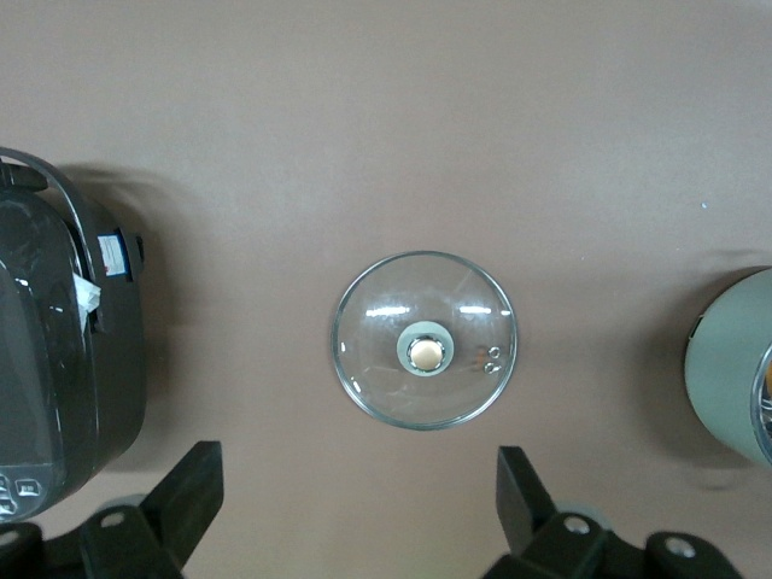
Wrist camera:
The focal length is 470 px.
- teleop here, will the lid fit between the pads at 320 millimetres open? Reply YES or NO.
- YES
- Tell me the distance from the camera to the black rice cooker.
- 457 millimetres
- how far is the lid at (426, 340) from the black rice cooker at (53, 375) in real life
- 388 millimetres
